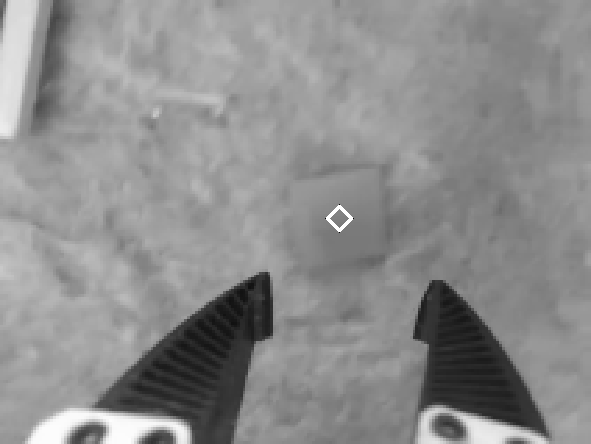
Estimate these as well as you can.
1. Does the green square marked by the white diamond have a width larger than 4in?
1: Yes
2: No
2: No
